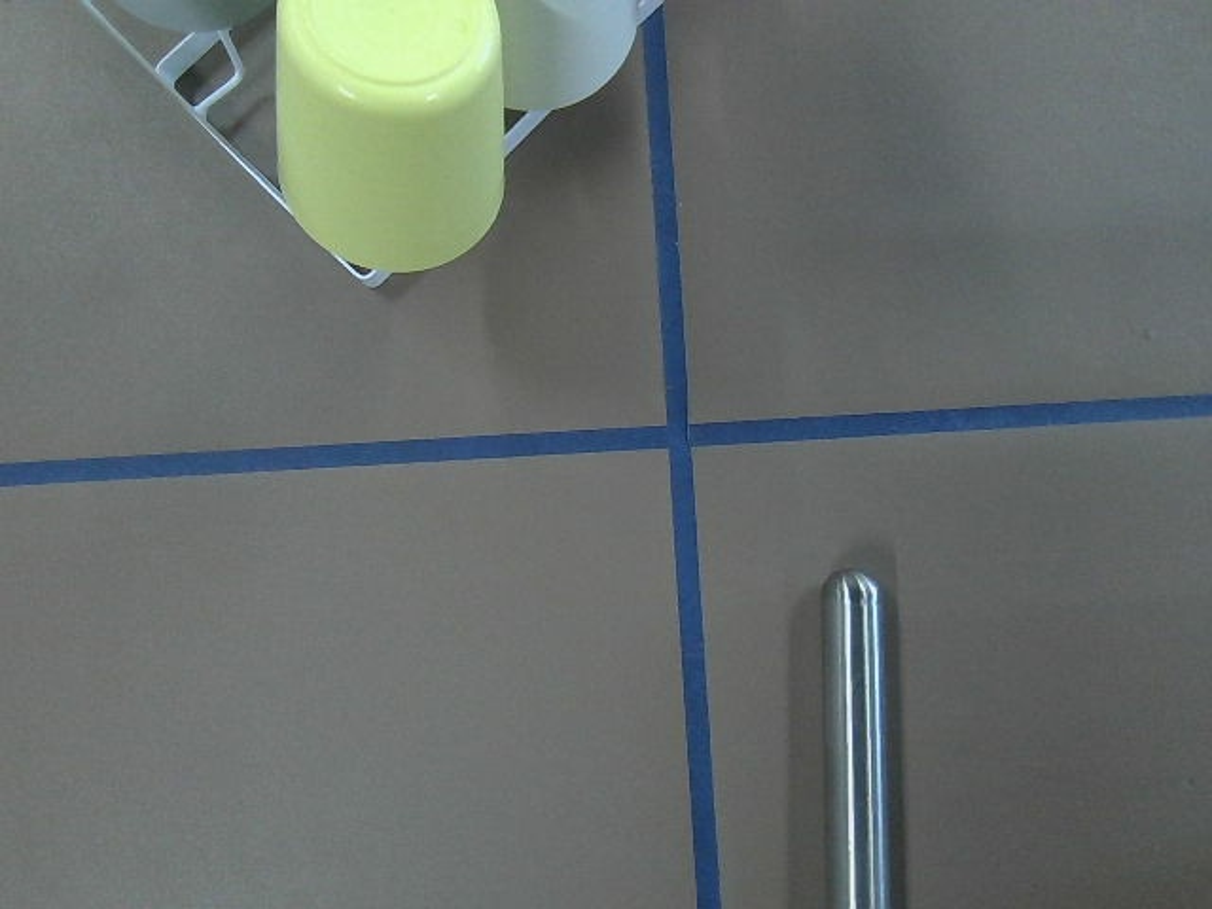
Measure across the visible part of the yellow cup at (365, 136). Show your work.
True size ~ 6.4 cm
Opposite edges: (279, 136), (502, 136)
Size in pixels = 502 - 279 = 223 px
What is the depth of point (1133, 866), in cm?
36.6
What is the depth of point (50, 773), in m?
0.37
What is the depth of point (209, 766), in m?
0.37
